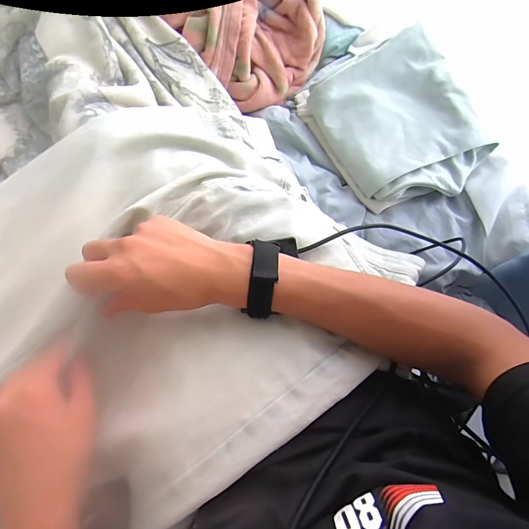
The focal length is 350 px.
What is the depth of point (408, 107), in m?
0.543
